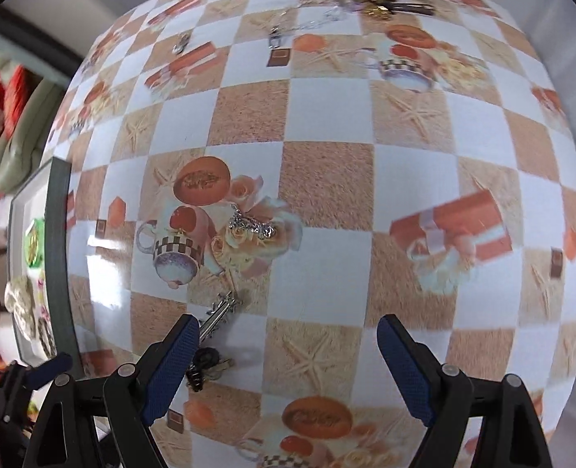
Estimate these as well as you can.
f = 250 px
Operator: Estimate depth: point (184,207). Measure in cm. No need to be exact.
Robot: 19 cm
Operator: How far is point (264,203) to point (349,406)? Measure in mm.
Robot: 159 mm
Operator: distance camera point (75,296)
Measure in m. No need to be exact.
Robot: 0.21 m
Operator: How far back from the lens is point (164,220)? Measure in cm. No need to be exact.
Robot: 19 cm
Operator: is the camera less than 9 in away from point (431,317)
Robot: Yes
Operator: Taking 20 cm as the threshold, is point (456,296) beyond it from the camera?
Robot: No
